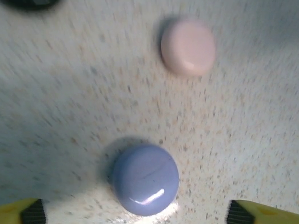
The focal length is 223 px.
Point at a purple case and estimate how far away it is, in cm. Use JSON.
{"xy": [145, 179], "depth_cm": 14.6}
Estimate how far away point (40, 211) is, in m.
0.089
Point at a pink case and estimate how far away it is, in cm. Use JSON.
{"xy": [188, 47], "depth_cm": 17.2}
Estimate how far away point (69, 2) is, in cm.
15.5
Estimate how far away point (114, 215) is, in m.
0.155
